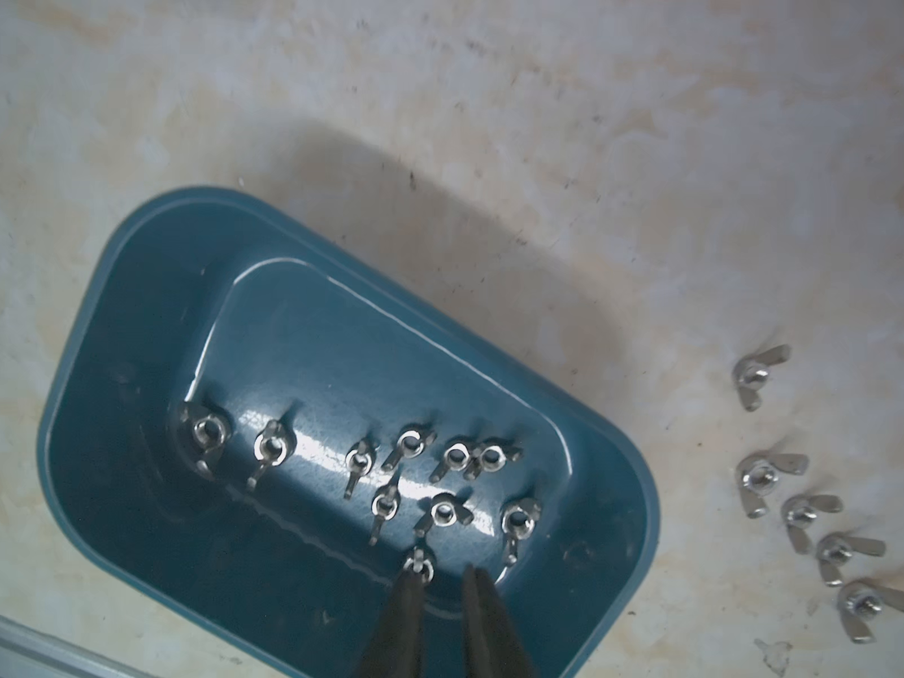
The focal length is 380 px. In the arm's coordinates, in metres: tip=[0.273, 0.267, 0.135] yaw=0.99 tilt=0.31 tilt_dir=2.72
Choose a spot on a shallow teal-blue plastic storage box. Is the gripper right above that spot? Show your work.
Shallow teal-blue plastic storage box: pixel (85, 382)
Spot straight below the gripper: (465, 413)
Offset right in the image ≈ -0.165 m
Offset up in the image ≈ 0.027 m
Image right, in the arm's axes = (cos(yaw), sin(yaw)) = (cos(0.99), sin(0.99)) = (0.549, 0.836)
Image up, in the arm's axes = (-sin(yaw), cos(yaw)) = (-0.836, 0.549)
Move = offset right · image right + offset up · image up = -0.165 · (0.549, 0.836) + 0.027 · (-0.836, 0.549) = (-0.113, -0.123) m
Target = tip + move = (0.273, 0.267) + (-0.113, -0.123) = (0.160, 0.144) m
Length of the move = √((-0.113)² + (-0.123)²) = 0.167 m
Lined up (within 0.02 m)? 0.167 ≥ 0.02, so no
